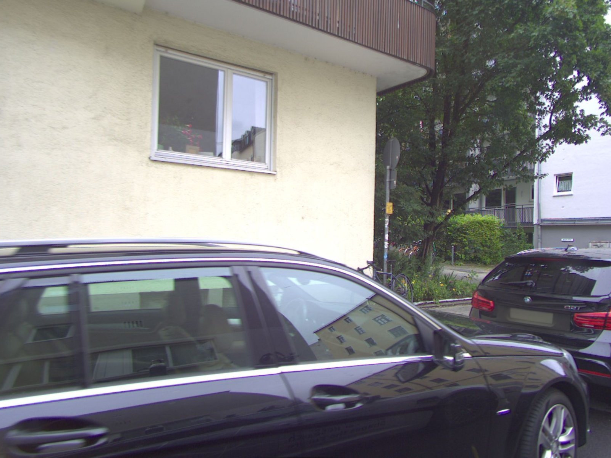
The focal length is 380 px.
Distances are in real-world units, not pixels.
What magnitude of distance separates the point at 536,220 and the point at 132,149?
67.1 ft

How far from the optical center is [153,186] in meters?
5.00

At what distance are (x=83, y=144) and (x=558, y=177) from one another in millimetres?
22928

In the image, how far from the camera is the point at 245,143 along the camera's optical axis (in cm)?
1084

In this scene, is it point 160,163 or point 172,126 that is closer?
point 160,163

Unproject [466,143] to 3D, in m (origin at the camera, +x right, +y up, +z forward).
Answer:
(3.49, 1.78, 8.26)

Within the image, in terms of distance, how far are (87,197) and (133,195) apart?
52 cm

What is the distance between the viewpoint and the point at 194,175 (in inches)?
208

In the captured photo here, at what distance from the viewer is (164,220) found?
5.07 metres

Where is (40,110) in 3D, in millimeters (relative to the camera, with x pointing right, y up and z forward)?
(-3085, 1331, 4328)

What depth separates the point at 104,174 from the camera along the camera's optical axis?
15.4ft

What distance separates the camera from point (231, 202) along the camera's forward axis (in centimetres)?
558

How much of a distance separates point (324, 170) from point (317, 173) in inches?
7.7

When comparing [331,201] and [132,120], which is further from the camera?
[331,201]

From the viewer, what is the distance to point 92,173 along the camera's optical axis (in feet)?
15.1

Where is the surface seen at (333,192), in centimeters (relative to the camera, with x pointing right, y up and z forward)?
(49, 60, 653)

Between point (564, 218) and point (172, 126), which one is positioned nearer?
point (172, 126)

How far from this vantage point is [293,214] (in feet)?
20.0

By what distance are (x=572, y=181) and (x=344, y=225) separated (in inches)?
665

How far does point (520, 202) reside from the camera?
22.5 meters

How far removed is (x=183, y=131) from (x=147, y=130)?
59cm

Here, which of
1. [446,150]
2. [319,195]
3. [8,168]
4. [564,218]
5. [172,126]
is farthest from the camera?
[564,218]

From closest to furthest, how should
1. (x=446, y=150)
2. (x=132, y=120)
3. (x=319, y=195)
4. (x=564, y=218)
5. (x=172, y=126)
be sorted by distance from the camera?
(x=132, y=120) → (x=172, y=126) → (x=319, y=195) → (x=446, y=150) → (x=564, y=218)
